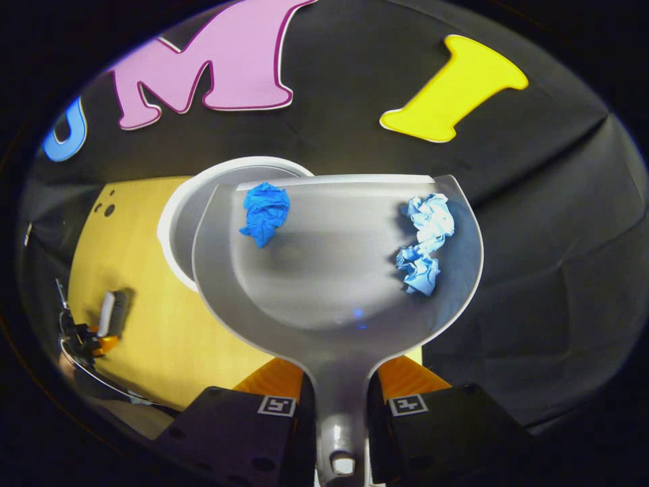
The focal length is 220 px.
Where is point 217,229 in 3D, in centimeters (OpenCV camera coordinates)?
(-9.3, -1.4, 17.2)

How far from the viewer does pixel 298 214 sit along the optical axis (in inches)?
7.25

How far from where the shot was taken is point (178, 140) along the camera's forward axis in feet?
0.983

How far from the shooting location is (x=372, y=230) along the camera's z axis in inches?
6.86

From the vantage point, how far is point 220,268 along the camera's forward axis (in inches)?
6.22

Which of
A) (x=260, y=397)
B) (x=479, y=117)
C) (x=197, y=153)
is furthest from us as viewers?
(x=197, y=153)

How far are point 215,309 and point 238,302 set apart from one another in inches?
1.02

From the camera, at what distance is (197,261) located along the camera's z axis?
0.140 m

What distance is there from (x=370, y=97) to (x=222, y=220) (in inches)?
11.24

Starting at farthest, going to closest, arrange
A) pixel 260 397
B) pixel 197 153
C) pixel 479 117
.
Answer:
pixel 197 153 → pixel 479 117 → pixel 260 397

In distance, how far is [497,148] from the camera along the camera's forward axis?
296 millimetres

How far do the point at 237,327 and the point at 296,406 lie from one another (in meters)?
0.072

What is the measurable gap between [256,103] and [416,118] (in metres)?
0.257

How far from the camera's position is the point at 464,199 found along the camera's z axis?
146mm

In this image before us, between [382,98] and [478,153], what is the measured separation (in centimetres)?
24.9

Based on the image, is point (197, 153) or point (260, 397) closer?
point (260, 397)

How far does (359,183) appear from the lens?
0.180 meters

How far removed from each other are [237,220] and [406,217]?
15.1 cm

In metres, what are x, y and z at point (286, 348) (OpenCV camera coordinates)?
(-0.024, 0.072, 0.117)

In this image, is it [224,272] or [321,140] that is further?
[321,140]

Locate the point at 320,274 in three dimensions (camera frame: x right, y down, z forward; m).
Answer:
(-0.003, 0.028, 0.168)

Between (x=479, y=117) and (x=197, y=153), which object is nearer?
(x=479, y=117)

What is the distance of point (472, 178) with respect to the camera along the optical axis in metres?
0.416
